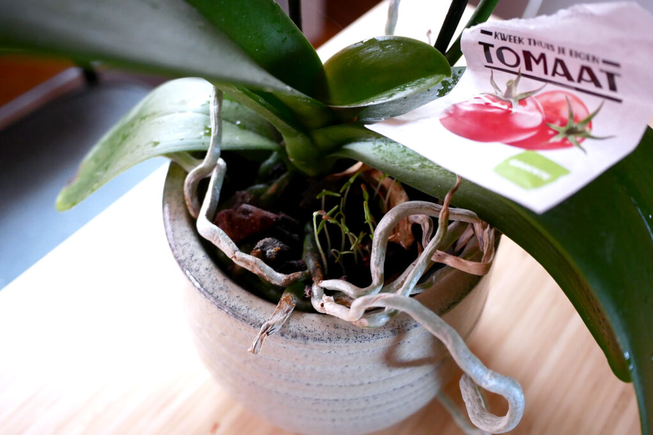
The camera is separated from the dry brown root tip by 29.3 centimetres.
The range from the camera to the green leaf at <166, 135> is 33.8 centimetres.
Of the point at <560, 237> and the point at <183, 246>, the one in front from the camera's view is the point at <560, 237>.
The distance separating the green leaf at <166, 135> and the dry brown root tip at <273, 321> is roughly 10.0 centimetres.
